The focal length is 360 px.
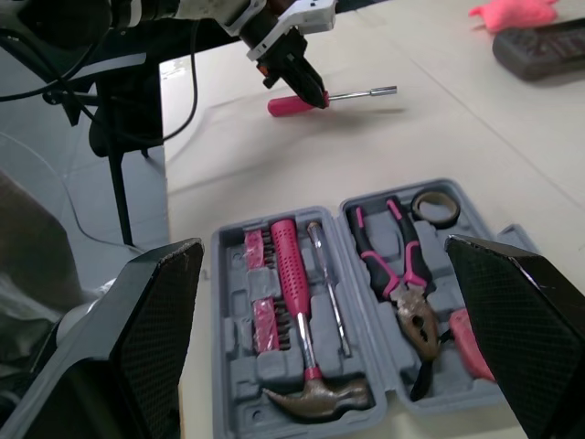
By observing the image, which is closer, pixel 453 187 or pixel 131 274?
pixel 131 274

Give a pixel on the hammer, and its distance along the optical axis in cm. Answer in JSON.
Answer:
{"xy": [291, 293], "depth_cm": 30.1}

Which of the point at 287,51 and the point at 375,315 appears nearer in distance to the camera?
the point at 375,315

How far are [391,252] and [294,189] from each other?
136mm

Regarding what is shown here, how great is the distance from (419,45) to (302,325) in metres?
0.494

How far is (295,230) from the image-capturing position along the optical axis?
0.354 m

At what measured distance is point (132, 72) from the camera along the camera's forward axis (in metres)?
0.937

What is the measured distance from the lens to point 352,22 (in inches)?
25.86

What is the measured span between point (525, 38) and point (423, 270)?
0.380 metres

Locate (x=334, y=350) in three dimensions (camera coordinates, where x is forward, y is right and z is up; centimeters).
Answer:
(26.7, 3.0, -10.0)

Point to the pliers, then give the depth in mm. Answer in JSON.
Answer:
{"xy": [395, 278], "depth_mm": 294}

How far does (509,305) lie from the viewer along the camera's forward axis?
0.074 m

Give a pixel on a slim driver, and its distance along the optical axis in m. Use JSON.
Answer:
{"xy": [326, 284], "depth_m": 0.307}

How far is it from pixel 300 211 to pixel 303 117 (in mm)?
187

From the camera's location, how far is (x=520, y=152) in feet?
1.262

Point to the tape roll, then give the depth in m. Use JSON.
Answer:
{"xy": [434, 207], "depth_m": 0.346}

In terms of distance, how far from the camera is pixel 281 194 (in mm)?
404

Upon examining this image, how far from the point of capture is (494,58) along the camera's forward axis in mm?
510

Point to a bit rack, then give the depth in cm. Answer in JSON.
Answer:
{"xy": [258, 303], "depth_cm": 30.2}

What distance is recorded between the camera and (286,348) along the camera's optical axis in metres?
0.278

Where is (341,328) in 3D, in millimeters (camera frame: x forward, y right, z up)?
(277, 36, -86)

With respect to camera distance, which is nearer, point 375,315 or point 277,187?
point 375,315
